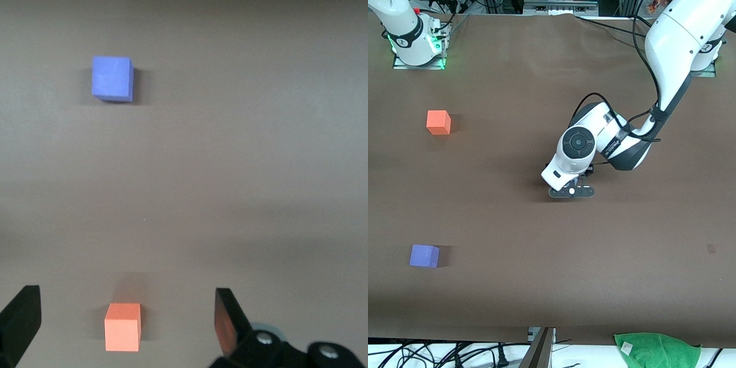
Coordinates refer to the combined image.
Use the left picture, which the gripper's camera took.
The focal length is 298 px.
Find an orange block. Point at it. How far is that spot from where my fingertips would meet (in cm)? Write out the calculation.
Where the fingertips would meet: pixel (130, 293), depth ≈ 16.4 cm
Orange block: pixel (123, 327), depth ≈ 53.7 cm
Forward = object depth - fingertip depth = 53.7 - 16.4 = 37.3 cm
Right of the fingertips ≈ -3.8 cm
Down from the fingertips ≈ 19.9 cm
Straight-line distance = sqrt(forward^2 + right^2 + down^2) = sqrt(37.3^2 + (-3.8)^2 + 19.9^2) = 42.4 cm
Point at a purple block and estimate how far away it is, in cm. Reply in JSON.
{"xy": [112, 78], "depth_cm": 46.9}
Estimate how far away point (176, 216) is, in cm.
55.7
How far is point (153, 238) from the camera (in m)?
0.57
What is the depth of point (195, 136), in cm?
53.5
